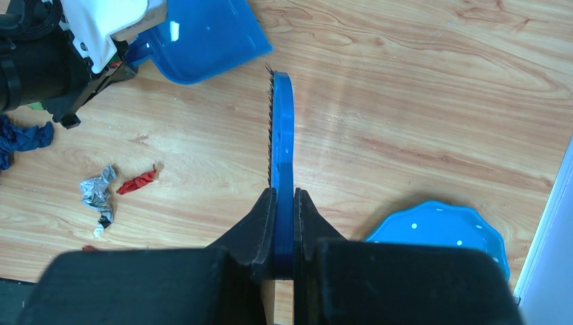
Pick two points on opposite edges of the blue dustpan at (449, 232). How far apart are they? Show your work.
Actual size ~ 15.0 cm
Edge pixels: (389, 216), (504, 248)
Size in pixels = sqrt((504 - 389)**2 + (248 - 216)**2) = 119 px
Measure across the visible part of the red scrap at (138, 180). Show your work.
Actual size ~ 4.9 cm
Edge pixels: (119, 193), (157, 170)
Size in pixels = sqrt((157 - 119)**2 + (193 - 170)**2) = 44 px
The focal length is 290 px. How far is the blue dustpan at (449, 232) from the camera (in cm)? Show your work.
Distance from the camera = focal length * actual size / size in pixels = 290 * 15.0 / 119 = 36.6 cm
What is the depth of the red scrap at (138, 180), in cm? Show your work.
Distance from the camera = focal length * actual size / size in pixels = 290 * 4.9 / 44 = 32.3 cm
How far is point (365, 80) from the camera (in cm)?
33.1
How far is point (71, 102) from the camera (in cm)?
22.1
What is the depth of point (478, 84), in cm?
33.6
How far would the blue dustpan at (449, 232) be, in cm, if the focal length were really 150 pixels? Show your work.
Distance from the camera = focal length * actual size / size in pixels = 150 * 15.0 / 119 = 18.9 cm
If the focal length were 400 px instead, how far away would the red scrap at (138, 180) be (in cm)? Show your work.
Distance from the camera = focal length * actual size / size in pixels = 400 * 4.9 / 44 = 44.5 cm
